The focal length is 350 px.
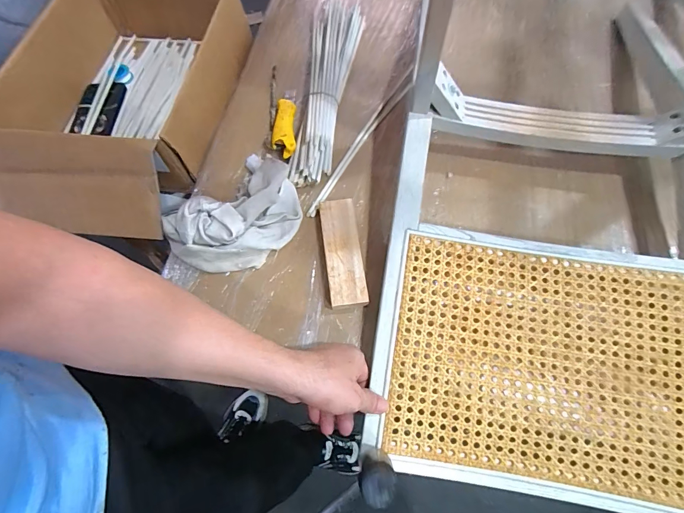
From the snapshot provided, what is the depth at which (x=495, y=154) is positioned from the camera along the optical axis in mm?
586

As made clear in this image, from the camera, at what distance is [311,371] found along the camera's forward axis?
0.35 meters

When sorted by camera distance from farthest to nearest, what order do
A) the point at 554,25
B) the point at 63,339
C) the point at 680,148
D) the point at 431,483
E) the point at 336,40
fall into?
the point at 431,483, the point at 554,25, the point at 336,40, the point at 680,148, the point at 63,339

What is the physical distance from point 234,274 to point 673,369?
57.4cm

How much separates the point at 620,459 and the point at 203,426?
0.70 m

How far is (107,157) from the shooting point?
0.50 meters

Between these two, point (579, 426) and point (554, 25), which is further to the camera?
point (554, 25)

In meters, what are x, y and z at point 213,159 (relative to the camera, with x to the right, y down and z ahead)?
(-0.224, -0.169, 0.603)

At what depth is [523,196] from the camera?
0.56 m

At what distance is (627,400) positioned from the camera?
410mm

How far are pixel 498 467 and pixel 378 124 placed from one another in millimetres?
541

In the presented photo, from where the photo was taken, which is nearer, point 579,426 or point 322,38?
point 579,426

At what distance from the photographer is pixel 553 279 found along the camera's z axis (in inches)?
17.73

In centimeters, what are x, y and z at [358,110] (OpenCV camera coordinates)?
(3.1, -26.6, 63.2)

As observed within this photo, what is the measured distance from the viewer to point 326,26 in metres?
0.71

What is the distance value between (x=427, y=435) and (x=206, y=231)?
0.39 m

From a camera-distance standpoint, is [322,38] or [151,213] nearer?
[151,213]

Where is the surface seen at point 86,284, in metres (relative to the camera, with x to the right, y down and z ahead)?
(-0.190, 0.021, 0.258)

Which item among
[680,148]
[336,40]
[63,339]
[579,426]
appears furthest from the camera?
[336,40]

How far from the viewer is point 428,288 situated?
1.470 feet

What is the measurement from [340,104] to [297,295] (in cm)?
36.5

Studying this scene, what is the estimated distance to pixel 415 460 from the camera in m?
0.41

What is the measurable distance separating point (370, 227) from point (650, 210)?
1.437 feet
